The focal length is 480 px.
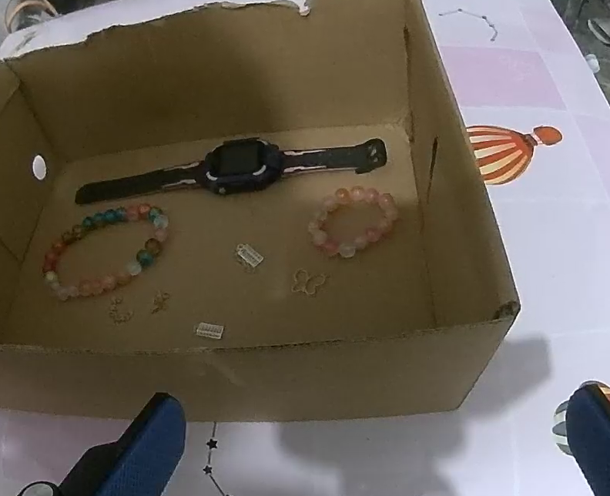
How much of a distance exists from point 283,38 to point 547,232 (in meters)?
0.206

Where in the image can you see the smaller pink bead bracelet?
(353, 222)

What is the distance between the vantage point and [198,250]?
0.291 metres

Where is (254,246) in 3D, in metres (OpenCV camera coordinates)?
(-0.031, -0.001, 0.287)

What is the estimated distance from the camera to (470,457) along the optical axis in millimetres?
202

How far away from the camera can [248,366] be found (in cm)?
14.6

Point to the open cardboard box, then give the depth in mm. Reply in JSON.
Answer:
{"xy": [193, 373], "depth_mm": 152}

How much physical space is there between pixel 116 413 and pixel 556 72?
16.44 inches

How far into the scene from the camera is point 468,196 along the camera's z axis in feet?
0.521

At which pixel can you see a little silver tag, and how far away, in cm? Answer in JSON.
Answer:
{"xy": [249, 257], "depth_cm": 28.2}

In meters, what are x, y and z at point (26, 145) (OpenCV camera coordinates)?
(-0.218, -0.079, 0.315)

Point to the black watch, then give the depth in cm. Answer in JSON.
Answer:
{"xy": [232, 169], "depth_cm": 30.9}

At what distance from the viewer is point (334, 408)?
7.77 inches

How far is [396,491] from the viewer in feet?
0.652

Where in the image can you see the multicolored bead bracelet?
[108, 249]

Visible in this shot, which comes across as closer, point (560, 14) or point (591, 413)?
point (591, 413)

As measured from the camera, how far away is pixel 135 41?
280mm

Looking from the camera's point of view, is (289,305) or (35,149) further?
(35,149)

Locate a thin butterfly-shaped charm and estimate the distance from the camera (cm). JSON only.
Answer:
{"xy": [310, 282], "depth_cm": 26.8}

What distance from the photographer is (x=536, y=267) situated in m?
0.252

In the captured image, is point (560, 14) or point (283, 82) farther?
point (560, 14)

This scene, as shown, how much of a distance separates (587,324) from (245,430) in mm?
194

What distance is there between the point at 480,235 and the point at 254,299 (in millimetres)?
151
